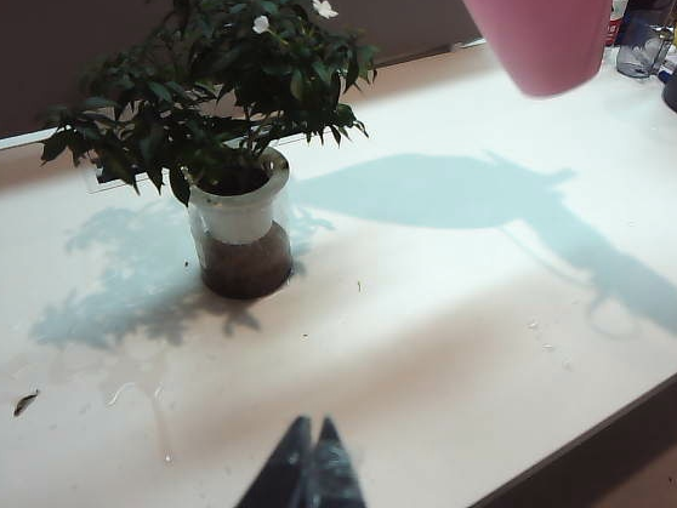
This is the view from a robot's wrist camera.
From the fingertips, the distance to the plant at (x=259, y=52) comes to 35.6 cm.
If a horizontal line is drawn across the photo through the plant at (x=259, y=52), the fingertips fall below it.
